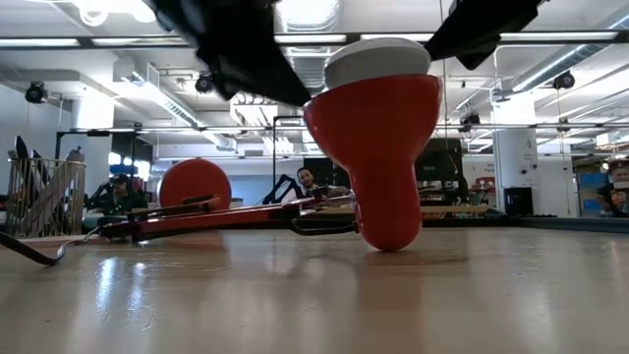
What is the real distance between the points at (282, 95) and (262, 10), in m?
0.070
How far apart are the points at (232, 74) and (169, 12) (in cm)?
6.4
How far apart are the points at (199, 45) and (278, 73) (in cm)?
6.8
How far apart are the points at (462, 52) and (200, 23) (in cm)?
23.0
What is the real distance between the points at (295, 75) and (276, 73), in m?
0.016
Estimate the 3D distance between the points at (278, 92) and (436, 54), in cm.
14.3
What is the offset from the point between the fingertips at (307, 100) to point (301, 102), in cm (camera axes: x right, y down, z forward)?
-0.5, 0.3, -0.6
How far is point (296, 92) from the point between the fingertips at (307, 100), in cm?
1.6
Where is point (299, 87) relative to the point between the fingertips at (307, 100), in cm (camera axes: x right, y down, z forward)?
-0.6, -0.8, -1.3
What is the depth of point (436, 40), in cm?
28.1
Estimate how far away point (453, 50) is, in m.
0.283
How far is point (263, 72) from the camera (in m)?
0.254
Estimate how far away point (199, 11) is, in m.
0.184
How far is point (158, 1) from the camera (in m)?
0.247
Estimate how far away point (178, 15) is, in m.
0.247
